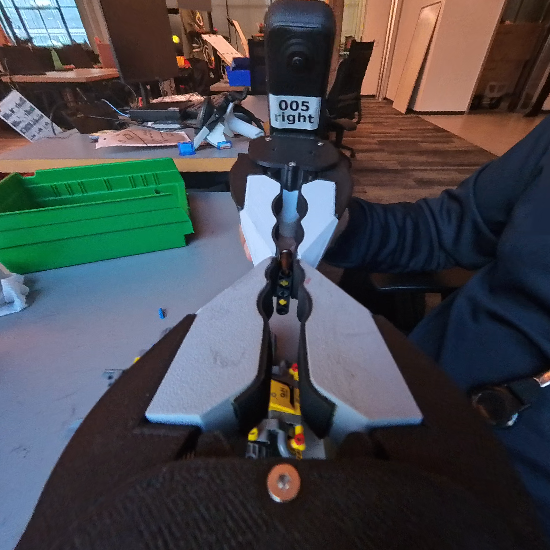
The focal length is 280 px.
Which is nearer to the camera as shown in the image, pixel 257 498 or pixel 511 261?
pixel 257 498

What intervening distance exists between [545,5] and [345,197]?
6789 millimetres

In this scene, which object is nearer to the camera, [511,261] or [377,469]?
[377,469]

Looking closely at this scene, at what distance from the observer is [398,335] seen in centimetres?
8.4

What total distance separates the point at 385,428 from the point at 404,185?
110.86 inches

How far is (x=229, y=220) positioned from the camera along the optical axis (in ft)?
1.940

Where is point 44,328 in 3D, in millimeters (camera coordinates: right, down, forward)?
(-290, 69, 365)

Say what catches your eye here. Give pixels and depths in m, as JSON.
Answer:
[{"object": "grey counter", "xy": [79, 333], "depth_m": 0.354}, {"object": "green bin", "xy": [76, 210], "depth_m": 0.419}]

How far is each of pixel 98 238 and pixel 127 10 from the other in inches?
43.72

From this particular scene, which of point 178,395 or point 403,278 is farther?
point 403,278

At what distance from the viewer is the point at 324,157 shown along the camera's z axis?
0.731 feet

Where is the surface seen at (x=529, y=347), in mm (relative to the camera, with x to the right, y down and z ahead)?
(208, 60, 215)

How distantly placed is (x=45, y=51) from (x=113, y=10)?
4.768m

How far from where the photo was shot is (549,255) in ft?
0.716

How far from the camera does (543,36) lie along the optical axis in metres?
4.101

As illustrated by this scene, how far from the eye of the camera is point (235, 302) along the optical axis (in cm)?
10.1

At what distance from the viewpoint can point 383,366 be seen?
7.4 centimetres

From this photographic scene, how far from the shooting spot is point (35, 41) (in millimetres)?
5395
